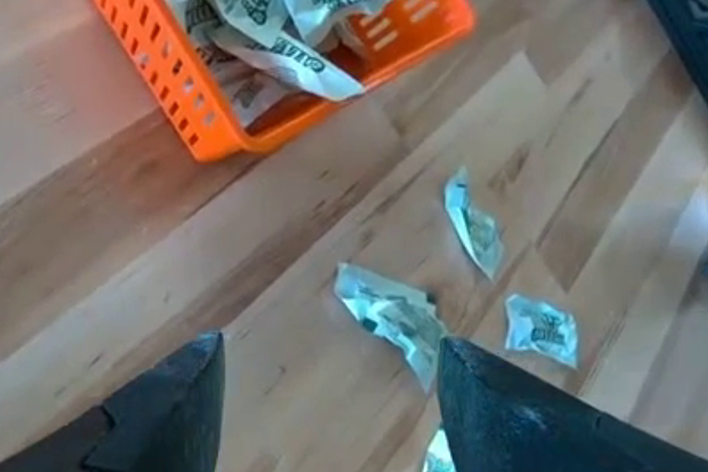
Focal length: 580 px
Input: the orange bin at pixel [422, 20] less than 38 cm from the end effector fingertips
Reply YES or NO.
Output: YES
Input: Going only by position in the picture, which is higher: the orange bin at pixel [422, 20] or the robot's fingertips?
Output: the orange bin at pixel [422, 20]
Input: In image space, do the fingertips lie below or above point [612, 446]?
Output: above
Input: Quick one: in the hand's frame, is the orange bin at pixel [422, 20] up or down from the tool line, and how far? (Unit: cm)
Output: 7.2 cm up
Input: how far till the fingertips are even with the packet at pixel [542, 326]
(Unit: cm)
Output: 21.0 cm
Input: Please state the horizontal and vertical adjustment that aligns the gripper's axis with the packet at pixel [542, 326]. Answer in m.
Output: 0.139 m right / 0.093 m down
